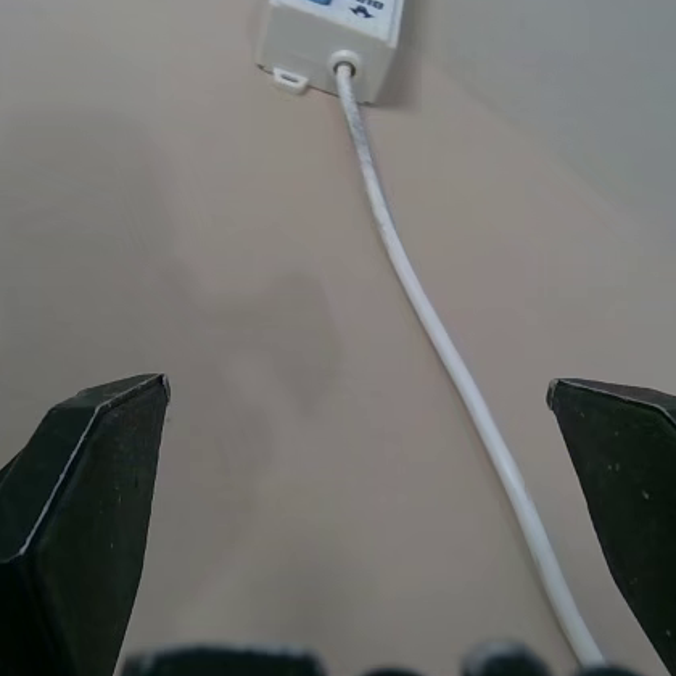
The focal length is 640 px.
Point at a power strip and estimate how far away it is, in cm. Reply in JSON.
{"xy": [335, 10], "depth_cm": 28.6}
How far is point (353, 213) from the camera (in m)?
0.274
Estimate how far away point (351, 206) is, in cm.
27.6
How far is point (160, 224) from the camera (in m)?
0.240
